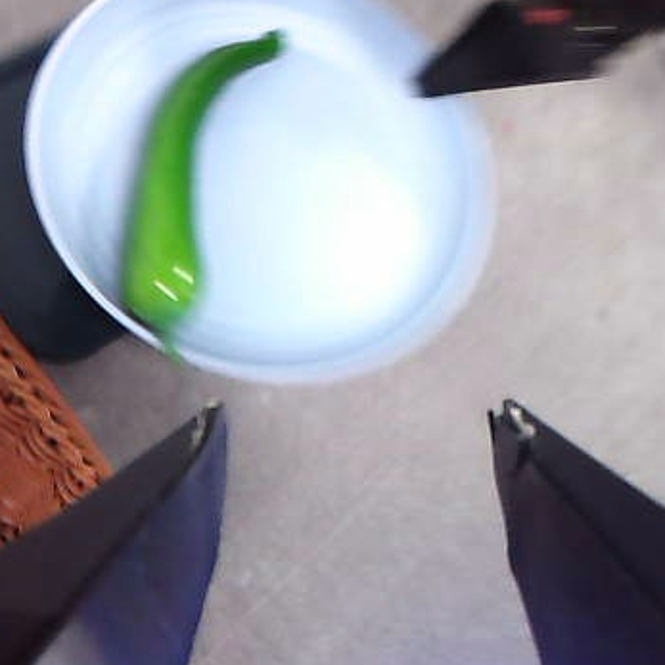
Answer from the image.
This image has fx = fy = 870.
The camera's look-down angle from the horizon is 64°.
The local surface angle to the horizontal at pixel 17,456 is 64°.
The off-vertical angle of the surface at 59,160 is 45°.
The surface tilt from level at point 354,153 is 11°.
